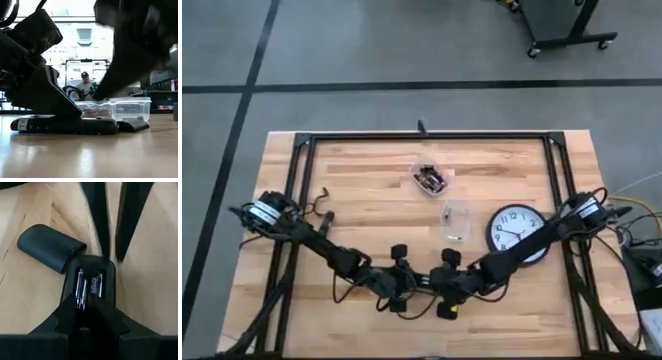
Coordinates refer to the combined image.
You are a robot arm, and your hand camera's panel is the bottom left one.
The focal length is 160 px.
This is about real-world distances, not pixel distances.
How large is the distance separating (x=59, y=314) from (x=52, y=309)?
0.040 metres

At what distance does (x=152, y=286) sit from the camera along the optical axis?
0.124 meters

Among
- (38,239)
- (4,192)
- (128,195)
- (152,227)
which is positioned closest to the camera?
(128,195)

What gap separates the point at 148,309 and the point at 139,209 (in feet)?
0.211

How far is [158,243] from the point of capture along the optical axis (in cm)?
14.9

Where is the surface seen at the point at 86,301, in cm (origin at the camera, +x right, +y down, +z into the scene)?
(-0.2, 1.9, 10.0)

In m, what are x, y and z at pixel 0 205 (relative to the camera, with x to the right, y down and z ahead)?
(-0.103, -0.077, 0.175)

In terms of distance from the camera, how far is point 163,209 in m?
0.177

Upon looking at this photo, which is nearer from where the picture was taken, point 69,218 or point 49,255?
point 49,255

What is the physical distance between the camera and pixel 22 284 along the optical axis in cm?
12.1

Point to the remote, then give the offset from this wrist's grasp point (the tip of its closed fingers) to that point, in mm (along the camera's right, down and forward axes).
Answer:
[69, 281], offset (-9, -14, -2)

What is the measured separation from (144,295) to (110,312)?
5.0 cm

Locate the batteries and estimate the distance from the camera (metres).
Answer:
(92, 285), 0.105 metres

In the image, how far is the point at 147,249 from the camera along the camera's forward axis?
0.475ft

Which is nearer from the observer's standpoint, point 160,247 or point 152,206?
point 160,247

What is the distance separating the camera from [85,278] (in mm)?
108

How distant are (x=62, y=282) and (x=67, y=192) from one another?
122mm

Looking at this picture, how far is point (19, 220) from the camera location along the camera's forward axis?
0.525ft

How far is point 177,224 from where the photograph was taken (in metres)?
0.164
